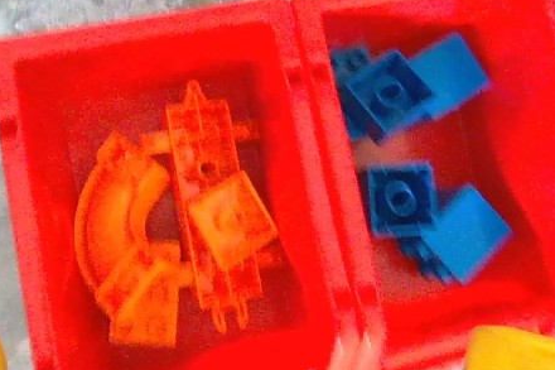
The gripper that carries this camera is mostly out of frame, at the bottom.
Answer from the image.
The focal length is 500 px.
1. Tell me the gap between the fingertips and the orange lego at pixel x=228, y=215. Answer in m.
about 0.138 meters
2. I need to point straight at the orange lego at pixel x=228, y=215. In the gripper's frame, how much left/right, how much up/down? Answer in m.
0.001 meters to the left and 0.046 meters down
